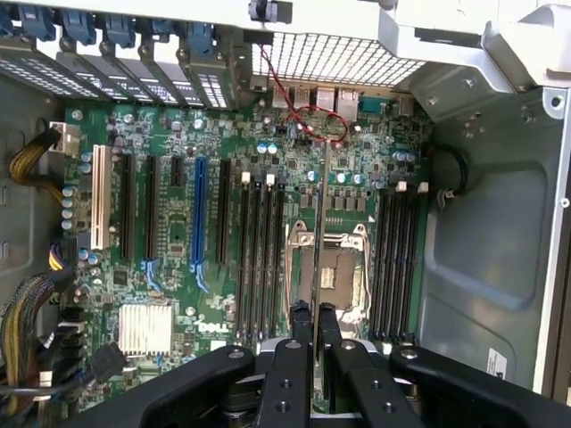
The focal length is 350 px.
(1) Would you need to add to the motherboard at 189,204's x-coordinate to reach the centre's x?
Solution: yes
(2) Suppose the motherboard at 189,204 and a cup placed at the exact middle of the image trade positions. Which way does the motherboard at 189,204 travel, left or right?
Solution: right
